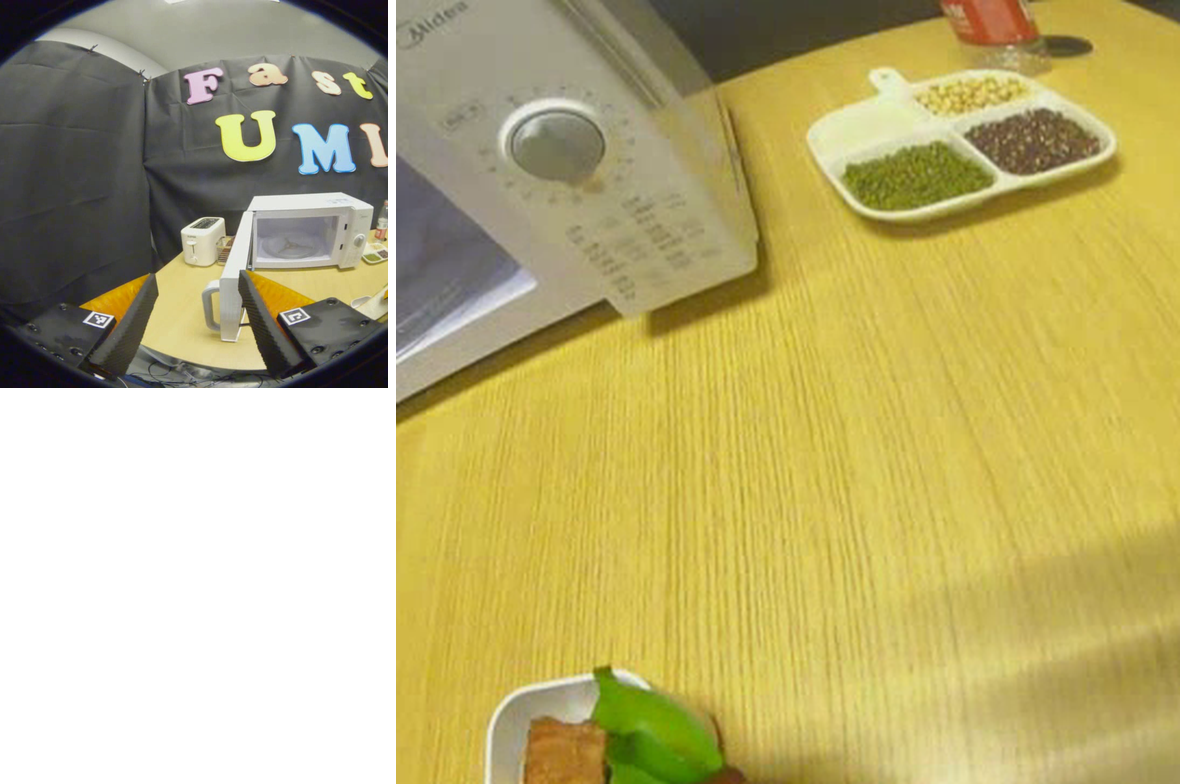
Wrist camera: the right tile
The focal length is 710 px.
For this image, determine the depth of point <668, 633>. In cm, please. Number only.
24.3

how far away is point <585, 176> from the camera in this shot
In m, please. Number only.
0.281

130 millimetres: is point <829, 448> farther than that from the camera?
Yep

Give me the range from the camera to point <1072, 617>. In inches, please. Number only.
7.7

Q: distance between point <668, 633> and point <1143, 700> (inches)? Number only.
6.8

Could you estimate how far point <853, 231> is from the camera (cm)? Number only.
36.5

